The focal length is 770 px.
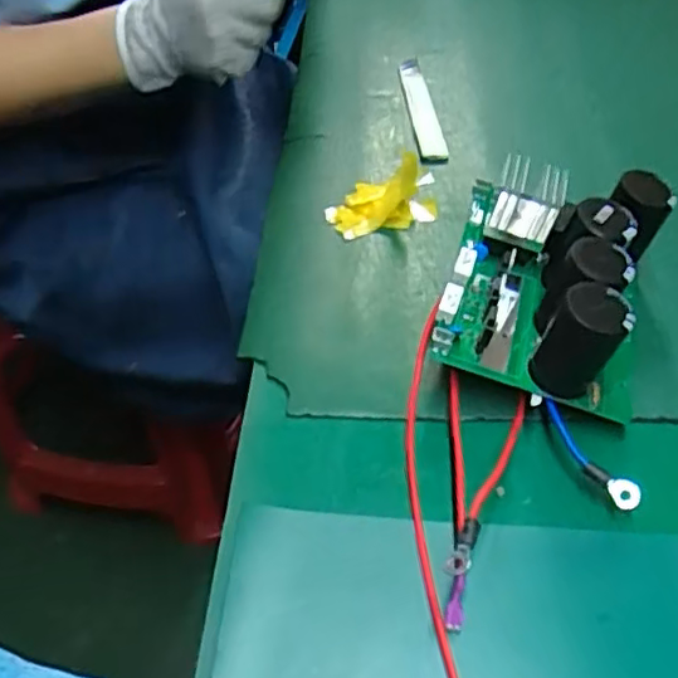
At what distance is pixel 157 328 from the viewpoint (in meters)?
0.709

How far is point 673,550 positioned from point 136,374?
53.9cm

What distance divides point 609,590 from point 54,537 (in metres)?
1.014

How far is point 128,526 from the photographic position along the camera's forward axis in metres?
1.135

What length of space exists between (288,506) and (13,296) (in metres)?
0.486

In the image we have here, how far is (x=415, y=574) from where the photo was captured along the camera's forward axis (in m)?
0.354

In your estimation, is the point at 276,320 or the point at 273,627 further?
the point at 276,320

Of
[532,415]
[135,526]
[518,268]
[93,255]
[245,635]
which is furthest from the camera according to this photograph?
[135,526]

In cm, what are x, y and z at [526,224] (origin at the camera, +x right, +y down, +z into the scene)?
(11.0, -6.7, 45.4)

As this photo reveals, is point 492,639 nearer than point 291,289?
Yes

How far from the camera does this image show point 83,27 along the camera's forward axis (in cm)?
60.3

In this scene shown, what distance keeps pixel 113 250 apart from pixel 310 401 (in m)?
0.368

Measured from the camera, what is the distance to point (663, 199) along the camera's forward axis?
1.438 feet

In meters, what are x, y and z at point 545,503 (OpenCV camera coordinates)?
(0.103, 0.083, 0.383)

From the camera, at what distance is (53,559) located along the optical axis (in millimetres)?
1180

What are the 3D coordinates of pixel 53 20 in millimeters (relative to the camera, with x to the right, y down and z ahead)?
(-220, -245, 604)

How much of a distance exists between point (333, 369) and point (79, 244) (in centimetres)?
38.6

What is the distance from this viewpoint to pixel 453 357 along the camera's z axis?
405 mm

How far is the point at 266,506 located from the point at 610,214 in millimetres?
242

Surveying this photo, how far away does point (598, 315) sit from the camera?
36.5 cm

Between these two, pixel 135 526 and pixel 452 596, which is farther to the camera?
pixel 135 526

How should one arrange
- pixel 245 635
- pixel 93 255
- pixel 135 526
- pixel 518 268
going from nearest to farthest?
pixel 245 635
pixel 518 268
pixel 93 255
pixel 135 526

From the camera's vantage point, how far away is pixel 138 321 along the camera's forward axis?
2.328 feet
